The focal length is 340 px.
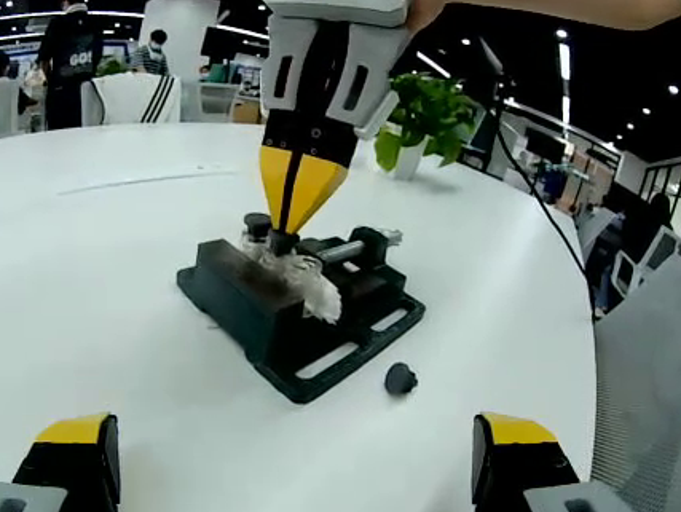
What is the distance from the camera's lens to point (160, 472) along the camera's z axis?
10.4cm

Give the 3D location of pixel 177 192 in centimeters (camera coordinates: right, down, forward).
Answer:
(-20.7, -8.6, 39.5)

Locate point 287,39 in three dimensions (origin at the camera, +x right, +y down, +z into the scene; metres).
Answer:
(-0.025, -0.124, 0.162)

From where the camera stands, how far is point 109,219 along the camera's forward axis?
0.286 metres

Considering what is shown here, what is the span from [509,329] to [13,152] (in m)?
0.921

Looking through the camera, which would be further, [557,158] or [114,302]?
[557,158]

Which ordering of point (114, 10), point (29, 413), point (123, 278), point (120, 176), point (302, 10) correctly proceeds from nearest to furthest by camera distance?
point (29, 413), point (302, 10), point (123, 278), point (120, 176), point (114, 10)

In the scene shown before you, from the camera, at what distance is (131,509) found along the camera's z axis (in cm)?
8.4

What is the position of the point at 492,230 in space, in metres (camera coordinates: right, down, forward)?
(0.300, -0.052, 0.618)

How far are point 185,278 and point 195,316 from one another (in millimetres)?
33

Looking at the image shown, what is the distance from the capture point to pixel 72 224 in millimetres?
257

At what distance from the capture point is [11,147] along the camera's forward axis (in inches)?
18.92

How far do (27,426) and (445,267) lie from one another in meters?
0.402

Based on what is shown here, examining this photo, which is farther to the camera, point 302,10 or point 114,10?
point 114,10

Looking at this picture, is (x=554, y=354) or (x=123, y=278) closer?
(x=123, y=278)

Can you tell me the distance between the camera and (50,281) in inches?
7.07

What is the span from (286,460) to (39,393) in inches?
5.15

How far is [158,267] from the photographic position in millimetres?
237

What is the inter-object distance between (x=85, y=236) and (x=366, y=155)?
0.898 meters

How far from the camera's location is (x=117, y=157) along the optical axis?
48.7cm

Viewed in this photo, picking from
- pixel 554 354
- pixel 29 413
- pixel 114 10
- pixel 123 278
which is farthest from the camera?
pixel 114 10

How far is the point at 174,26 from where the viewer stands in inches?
153.43

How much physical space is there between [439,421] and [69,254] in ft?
0.997
